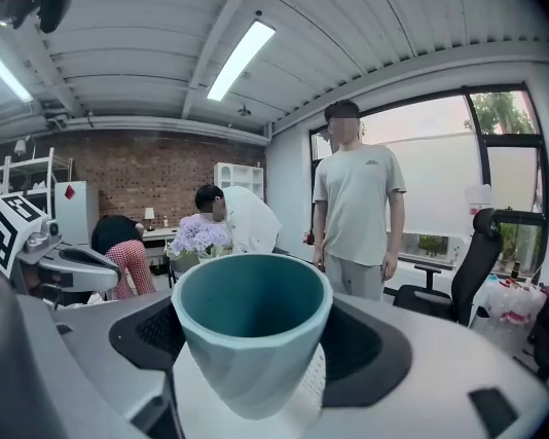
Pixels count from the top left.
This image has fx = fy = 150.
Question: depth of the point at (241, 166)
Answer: 2.91 m

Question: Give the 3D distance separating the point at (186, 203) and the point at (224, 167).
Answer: 0.99 m

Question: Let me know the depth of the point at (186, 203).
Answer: 2.60 m

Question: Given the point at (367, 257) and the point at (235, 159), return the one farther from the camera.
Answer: The point at (235, 159)

